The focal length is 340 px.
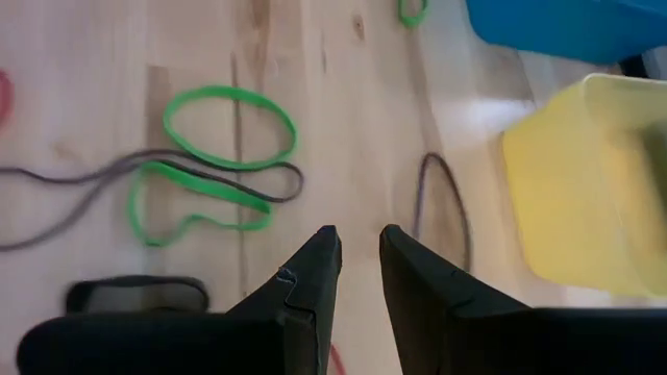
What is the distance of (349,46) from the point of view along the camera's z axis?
22.2 cm

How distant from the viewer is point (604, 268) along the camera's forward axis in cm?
17.6

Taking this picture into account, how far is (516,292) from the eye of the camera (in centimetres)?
22.2

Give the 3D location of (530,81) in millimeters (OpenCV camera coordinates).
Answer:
(163, -84, 275)

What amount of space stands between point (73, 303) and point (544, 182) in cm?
25.7

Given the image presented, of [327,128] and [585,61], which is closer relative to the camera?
[327,128]

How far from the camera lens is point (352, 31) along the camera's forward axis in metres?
0.226

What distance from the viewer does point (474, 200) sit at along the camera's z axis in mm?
227

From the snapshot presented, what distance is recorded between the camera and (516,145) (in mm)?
232

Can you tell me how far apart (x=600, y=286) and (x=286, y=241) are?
0.174 meters

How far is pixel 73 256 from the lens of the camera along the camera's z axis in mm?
146

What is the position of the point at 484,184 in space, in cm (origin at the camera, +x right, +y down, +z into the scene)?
(10.5, 0.0, 23.3)

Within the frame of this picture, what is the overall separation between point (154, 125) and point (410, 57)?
16.9 centimetres

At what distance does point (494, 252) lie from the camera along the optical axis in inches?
8.77

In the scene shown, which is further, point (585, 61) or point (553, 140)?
point (585, 61)

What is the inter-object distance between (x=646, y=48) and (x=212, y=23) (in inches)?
13.60

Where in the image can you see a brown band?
[442, 202]

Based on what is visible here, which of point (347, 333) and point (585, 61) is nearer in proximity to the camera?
point (347, 333)
